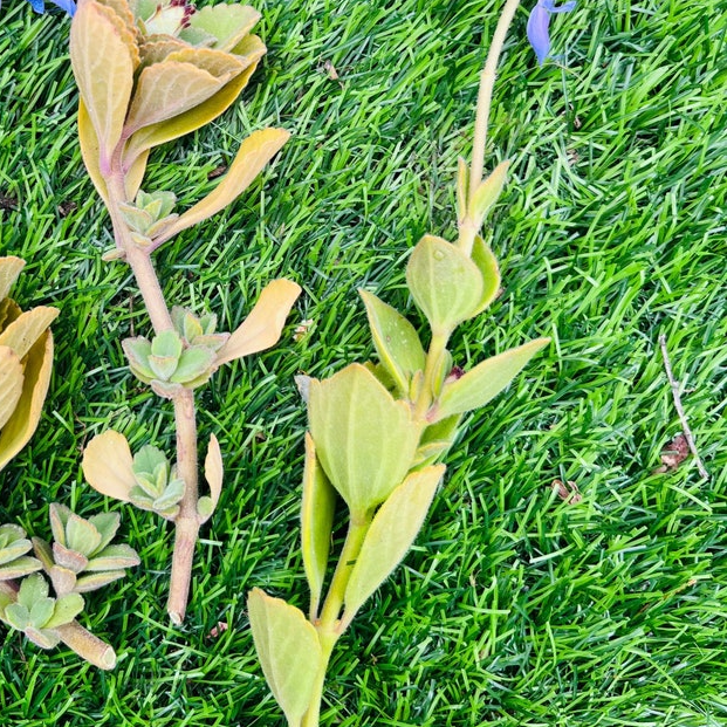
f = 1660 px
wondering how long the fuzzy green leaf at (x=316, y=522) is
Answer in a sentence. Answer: Based on the photo, the length of the fuzzy green leaf at (x=316, y=522) is estimated at 42 millimeters.
